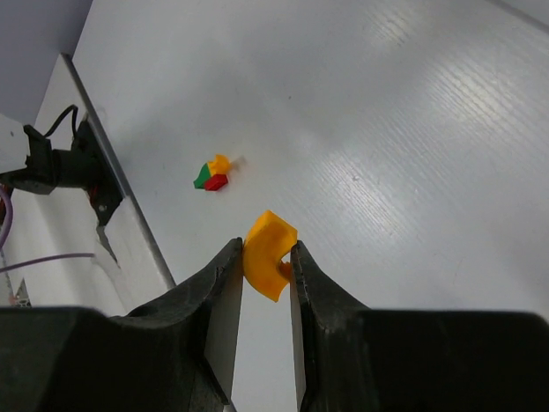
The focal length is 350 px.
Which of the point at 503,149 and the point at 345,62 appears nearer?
the point at 503,149

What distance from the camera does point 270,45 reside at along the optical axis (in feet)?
1.17

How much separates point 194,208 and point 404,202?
26.2 cm

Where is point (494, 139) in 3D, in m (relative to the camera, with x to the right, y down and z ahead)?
(0.150, -0.045, 0.231)

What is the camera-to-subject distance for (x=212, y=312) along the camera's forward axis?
0.269 feet

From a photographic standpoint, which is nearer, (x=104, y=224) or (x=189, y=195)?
(x=189, y=195)

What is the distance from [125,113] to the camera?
54.8 centimetres

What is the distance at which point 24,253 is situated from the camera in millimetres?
860

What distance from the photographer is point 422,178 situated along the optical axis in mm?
261

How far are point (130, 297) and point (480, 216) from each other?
1.608ft

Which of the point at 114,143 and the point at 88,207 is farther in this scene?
the point at 88,207

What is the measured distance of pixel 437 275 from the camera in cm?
25.4

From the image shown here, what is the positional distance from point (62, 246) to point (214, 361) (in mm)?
764

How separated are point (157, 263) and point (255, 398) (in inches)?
8.69

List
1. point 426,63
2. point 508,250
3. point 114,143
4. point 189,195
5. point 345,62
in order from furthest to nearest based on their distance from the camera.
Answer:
point 114,143 → point 189,195 → point 345,62 → point 426,63 → point 508,250

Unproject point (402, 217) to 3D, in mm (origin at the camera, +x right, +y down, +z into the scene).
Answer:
(101, 9, 271)

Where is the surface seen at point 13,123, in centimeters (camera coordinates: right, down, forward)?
(-34.6, -10.9, 45.8)

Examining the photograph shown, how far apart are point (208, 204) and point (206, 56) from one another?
181 mm

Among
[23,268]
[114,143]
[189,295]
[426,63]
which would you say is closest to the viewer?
[189,295]

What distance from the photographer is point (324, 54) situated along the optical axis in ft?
1.04

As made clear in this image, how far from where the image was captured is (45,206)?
0.77 m

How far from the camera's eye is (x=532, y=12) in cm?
21.3

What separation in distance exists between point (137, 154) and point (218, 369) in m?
0.49
